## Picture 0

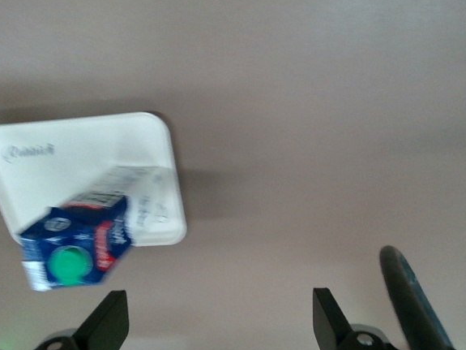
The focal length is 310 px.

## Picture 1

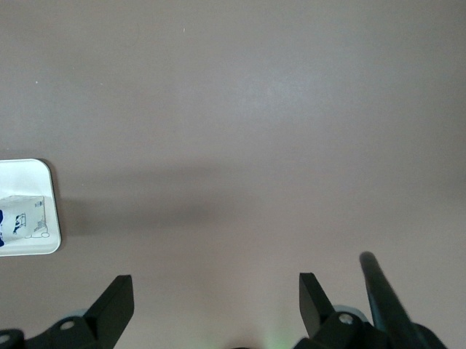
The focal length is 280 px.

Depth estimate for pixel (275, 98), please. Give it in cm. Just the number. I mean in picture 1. 59.4
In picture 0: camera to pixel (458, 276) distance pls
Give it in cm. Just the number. 51.5
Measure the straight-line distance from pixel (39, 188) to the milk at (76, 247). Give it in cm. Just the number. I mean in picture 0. 25.8
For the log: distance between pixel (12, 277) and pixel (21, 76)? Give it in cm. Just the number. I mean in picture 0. 37.3
